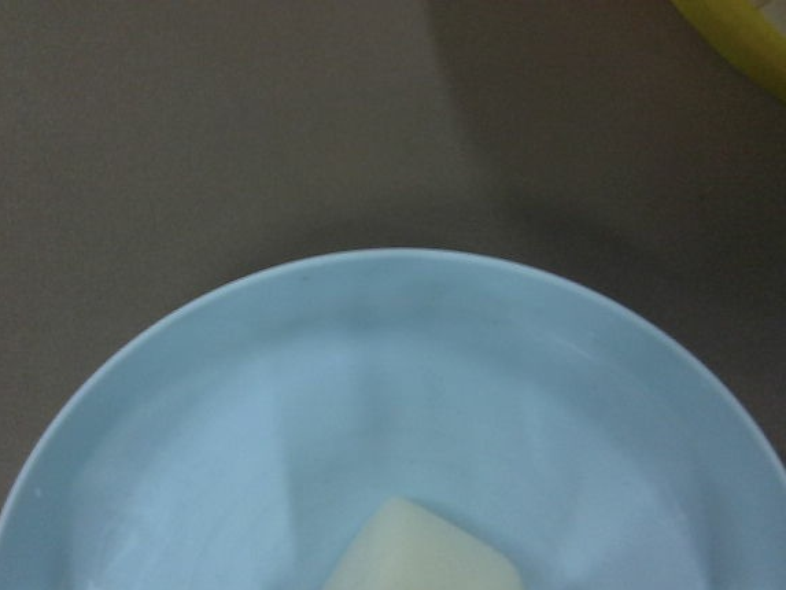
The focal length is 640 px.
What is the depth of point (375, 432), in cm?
14.9
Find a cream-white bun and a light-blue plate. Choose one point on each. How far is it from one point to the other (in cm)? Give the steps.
Cream-white bun: pixel (409, 583), depth ~ 13.4 cm
Light-blue plate: pixel (388, 372), depth ~ 14.8 cm
Difference across the image ~ 4.4 cm
Depth difference = 14.8 - 13.4 = 1.4 cm
Total distance = sqrt(difference across the image**2 + depth difference**2) = sqrt(4.4**2 + 1.4**2) = 4.6 cm
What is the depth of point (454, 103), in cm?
14.9
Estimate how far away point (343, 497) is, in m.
0.150
